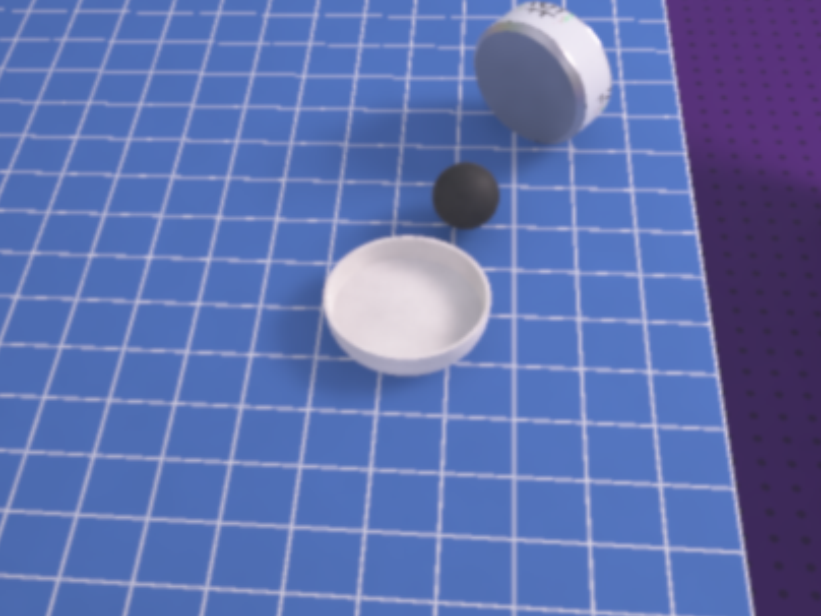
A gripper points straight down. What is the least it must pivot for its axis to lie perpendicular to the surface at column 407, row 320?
roughly 0°
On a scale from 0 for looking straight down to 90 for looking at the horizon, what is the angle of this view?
roughly 42°
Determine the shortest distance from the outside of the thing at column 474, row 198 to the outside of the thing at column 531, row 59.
roughly 0.060 meters
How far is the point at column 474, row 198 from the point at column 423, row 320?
roughly 0.079 meters
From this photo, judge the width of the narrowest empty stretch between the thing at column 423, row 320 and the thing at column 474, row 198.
roughly 0.019 meters
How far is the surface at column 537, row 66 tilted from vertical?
roughly 0°
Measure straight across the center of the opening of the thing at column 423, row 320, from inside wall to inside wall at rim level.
roughly 0.087 meters
